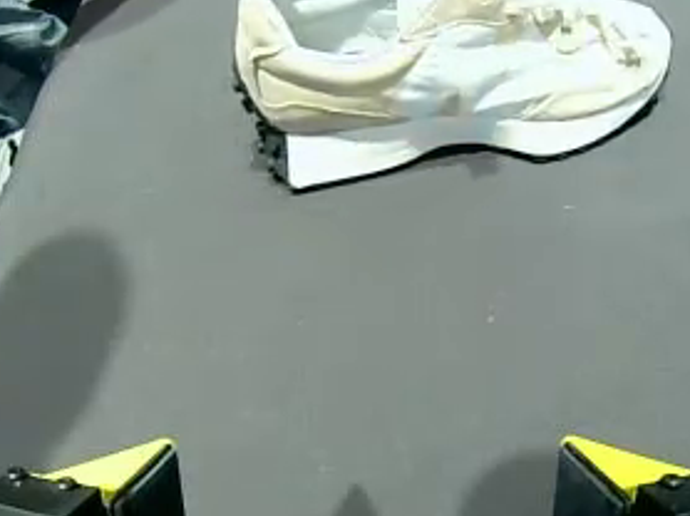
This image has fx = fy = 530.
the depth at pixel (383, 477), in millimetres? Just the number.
228
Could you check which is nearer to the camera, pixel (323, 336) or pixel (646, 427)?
pixel (646, 427)
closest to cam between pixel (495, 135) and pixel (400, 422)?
pixel (400, 422)
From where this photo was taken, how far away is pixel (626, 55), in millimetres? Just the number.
276
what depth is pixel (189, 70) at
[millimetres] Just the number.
423
